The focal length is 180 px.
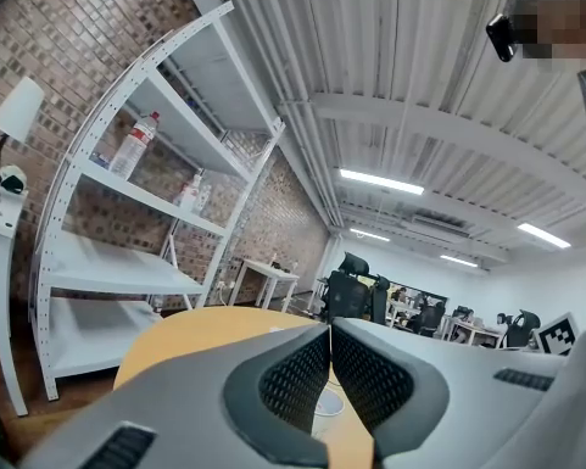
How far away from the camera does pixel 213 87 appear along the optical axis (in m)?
1.018

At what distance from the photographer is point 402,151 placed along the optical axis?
213.2 cm

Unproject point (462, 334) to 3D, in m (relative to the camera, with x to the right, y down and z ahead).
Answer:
(3.061, 1.931, 2.273)

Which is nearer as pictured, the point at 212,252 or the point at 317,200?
the point at 212,252

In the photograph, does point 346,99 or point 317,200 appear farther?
point 317,200

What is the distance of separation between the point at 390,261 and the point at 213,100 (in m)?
4.709

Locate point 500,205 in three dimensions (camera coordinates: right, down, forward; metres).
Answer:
(3.354, -0.502, 1.842)

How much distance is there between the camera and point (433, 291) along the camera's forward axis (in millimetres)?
3704

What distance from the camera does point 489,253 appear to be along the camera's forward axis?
2869mm

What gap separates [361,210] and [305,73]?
3407 mm

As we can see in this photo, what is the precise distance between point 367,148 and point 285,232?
193.7 cm

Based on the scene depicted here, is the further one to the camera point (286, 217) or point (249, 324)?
point (286, 217)

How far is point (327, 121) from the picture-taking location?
2.281m

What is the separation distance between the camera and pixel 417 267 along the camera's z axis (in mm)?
3979

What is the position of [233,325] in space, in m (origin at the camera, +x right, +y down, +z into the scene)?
(-0.194, 0.284, 0.547)

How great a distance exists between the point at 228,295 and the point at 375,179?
95.52 inches

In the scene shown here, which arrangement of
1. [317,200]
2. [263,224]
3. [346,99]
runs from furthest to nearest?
[317,200] → [263,224] → [346,99]

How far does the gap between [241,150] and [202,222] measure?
114.6 cm

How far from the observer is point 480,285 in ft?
10.409

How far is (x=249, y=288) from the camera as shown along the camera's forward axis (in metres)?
2.677

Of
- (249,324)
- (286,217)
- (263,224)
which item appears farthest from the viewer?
(286,217)

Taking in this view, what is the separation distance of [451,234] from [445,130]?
287.2 centimetres

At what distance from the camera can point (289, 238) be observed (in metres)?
3.476
